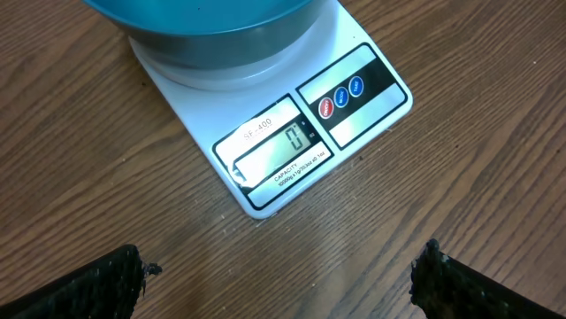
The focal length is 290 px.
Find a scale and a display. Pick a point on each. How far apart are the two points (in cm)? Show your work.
Scale: at (279, 114), depth ≈ 20.5 cm
Display: at (286, 144), depth ≈ 20.3 cm
Gap in the image plane ≈ 2.2 cm
Depth gap = 20.5 - 20.3 = 0.2 cm
Straight-line distance = √(gap in the image plane² + depth gap²) = √(2.2² + 0.2²) = 2.2 cm
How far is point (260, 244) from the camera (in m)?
0.205
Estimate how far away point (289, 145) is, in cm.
20.3
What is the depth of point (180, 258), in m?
0.202
